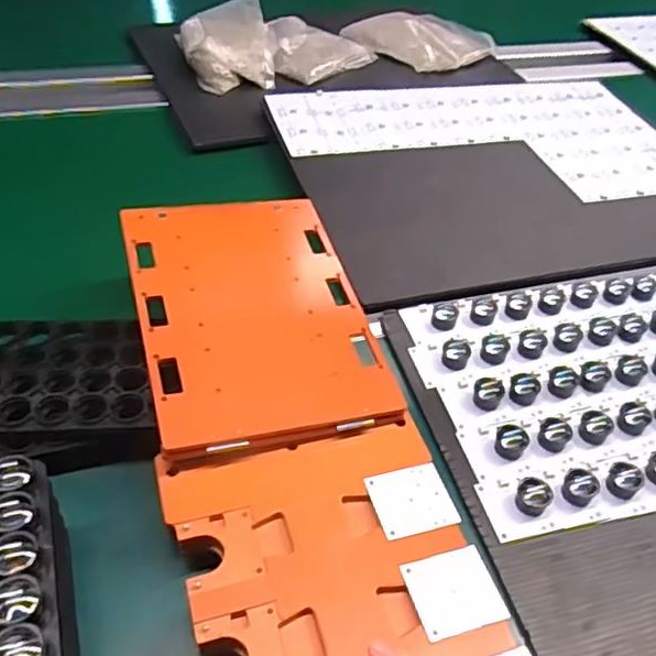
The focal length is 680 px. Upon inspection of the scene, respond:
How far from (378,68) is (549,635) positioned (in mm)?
759

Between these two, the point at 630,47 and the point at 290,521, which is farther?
the point at 630,47

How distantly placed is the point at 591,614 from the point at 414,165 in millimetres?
505

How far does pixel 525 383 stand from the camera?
1.678 feet

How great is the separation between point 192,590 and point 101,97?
70.0 cm

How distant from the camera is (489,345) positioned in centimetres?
54.0

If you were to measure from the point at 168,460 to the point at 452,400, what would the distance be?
214mm

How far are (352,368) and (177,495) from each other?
5.66 inches

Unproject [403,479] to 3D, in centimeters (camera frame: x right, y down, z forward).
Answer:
(4.7, 9.5, 42.7)

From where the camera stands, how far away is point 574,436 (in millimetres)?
487

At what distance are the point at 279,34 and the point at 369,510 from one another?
0.766 metres

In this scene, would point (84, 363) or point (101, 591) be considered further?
point (84, 363)

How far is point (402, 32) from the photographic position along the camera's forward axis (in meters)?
0.957

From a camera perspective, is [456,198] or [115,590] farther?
[456,198]

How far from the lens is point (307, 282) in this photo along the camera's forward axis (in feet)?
1.710

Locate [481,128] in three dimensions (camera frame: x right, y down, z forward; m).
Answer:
(0.182, -0.237, 0.807)

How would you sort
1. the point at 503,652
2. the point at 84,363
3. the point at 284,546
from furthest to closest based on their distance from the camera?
the point at 84,363
the point at 284,546
the point at 503,652

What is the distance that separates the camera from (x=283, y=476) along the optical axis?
0.423 metres

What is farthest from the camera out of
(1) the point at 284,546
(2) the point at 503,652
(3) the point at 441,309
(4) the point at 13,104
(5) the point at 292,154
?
(4) the point at 13,104

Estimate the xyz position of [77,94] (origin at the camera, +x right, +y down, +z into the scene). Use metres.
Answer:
(-0.314, -0.293, 0.860)

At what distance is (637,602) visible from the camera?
41.3cm

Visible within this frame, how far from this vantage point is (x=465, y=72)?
942 millimetres

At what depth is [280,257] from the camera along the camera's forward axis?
1.759 feet
